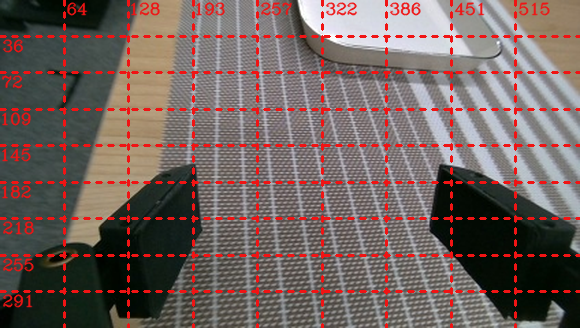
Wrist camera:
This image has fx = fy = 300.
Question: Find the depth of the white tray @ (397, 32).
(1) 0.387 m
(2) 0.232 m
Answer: (2) 0.232 m

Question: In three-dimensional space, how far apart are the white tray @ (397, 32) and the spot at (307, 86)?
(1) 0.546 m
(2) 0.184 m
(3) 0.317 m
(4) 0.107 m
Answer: (4) 0.107 m

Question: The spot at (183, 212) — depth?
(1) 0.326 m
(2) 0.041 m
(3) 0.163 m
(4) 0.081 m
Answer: (4) 0.081 m

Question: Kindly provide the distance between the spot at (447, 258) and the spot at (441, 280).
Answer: 0.012 m

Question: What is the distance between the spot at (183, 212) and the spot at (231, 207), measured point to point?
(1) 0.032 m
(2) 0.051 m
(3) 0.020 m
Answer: (2) 0.051 m

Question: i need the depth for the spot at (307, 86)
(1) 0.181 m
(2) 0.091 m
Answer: (1) 0.181 m

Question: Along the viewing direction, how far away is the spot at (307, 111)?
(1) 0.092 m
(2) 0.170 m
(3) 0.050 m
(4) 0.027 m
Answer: (2) 0.170 m

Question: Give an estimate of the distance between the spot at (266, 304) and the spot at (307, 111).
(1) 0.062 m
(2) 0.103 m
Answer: (2) 0.103 m

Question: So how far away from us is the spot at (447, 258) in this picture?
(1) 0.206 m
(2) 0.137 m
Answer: (2) 0.137 m

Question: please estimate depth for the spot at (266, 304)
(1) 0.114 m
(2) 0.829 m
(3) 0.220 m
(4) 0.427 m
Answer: (1) 0.114 m

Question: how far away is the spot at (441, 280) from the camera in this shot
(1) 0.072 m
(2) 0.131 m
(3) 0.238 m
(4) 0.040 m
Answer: (2) 0.131 m

